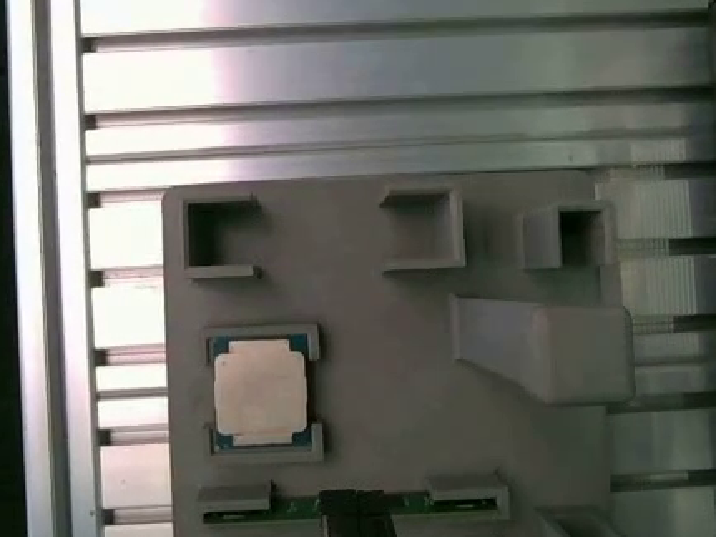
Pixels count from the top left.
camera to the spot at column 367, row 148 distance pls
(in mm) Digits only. 338
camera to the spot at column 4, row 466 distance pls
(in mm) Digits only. 1106
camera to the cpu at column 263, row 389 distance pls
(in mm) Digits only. 309
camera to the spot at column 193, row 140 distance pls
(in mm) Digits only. 331
